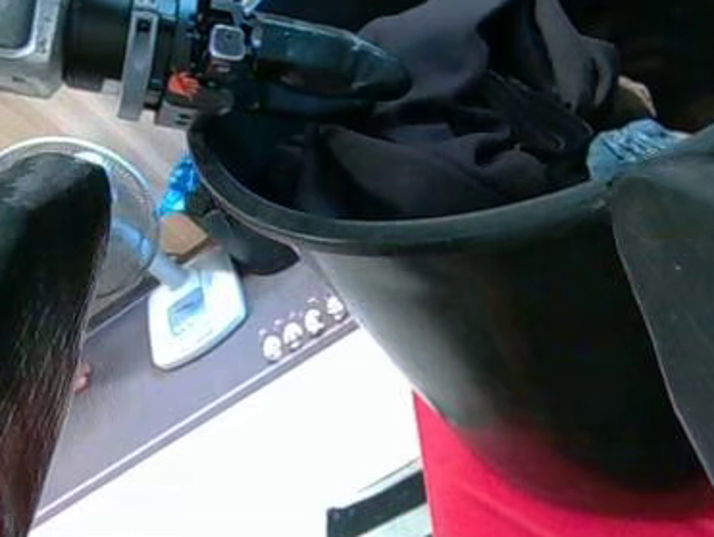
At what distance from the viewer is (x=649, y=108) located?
453 millimetres

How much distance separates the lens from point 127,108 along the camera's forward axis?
0.313m

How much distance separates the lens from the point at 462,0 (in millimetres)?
416

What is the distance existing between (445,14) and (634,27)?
139 millimetres

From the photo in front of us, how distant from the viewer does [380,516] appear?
104.2 centimetres

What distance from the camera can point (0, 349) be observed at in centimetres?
6.3

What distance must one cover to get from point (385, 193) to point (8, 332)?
280 millimetres

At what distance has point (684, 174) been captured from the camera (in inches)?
3.58

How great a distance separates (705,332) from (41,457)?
71 mm

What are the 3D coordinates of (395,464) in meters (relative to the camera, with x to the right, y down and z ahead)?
(0.052, 0.282, 1.148)

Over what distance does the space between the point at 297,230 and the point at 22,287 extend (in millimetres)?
202

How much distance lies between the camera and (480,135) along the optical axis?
36.2 cm

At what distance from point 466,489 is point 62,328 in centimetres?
46.2

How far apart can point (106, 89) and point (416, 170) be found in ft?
0.453

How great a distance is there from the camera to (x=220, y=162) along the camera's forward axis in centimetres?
32.2

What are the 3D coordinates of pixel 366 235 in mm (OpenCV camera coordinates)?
(2, -11, 249)

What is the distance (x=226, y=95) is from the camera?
325 millimetres

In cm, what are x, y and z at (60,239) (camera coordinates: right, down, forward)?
(-3.1, -0.3, 7.9)
